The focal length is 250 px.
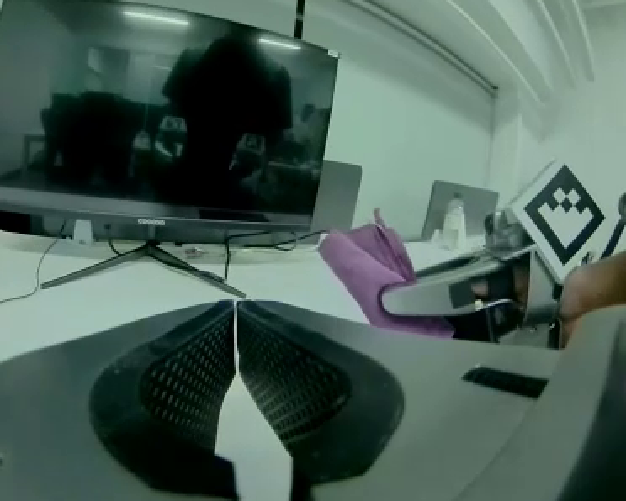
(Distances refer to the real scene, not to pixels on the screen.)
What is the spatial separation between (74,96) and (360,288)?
1.441 ft

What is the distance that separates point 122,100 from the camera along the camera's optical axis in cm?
24.5

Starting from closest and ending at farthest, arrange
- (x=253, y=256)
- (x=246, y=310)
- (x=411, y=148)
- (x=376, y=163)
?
(x=246, y=310)
(x=253, y=256)
(x=376, y=163)
(x=411, y=148)

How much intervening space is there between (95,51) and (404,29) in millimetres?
1363

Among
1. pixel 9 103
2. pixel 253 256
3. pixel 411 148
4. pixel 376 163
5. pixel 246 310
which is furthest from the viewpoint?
pixel 411 148

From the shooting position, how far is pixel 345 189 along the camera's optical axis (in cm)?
71.2

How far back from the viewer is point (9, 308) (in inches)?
7.38

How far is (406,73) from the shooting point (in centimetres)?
107.9

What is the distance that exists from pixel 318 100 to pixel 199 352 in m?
0.456

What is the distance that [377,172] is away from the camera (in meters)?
1.159

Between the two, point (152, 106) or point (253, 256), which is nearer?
point (152, 106)

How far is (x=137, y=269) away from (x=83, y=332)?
18.2 centimetres

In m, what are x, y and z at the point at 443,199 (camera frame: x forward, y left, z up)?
(1.009, -0.521, 0.178)

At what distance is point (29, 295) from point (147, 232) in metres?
0.240

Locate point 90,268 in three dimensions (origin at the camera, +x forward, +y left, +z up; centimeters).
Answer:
(32.2, 35.6, -5.3)

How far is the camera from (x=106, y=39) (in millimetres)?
191

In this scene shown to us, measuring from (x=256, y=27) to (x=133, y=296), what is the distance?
0.480 meters

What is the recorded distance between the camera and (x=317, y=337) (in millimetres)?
89

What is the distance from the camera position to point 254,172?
0.411m

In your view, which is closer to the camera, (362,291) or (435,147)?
(362,291)

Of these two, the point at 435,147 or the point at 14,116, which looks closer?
the point at 14,116

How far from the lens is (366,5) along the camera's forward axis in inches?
32.04

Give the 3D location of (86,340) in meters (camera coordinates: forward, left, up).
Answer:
(0.060, 0.066, -0.034)
